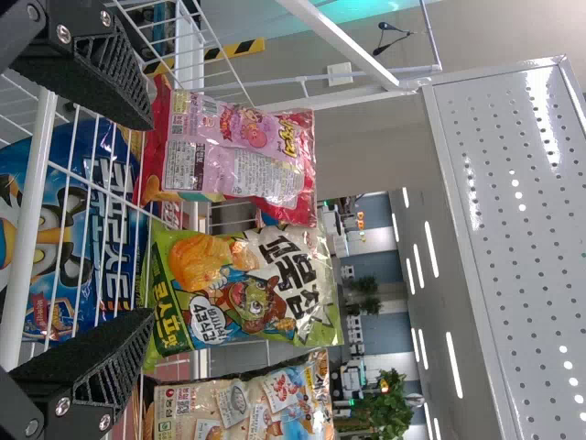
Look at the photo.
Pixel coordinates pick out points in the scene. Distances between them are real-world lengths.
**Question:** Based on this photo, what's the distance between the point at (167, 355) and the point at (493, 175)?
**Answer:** Approximately 429 mm

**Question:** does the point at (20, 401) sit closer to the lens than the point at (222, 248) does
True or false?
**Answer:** True

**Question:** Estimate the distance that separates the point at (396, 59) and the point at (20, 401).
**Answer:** Approximately 1913 mm

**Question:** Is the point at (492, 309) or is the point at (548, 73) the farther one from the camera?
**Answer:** The point at (548, 73)

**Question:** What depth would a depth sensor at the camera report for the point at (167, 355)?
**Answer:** Approximately 357 mm

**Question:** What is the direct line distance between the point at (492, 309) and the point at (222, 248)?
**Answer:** Approximately 309 mm

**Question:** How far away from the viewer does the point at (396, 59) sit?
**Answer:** Approximately 1727 mm

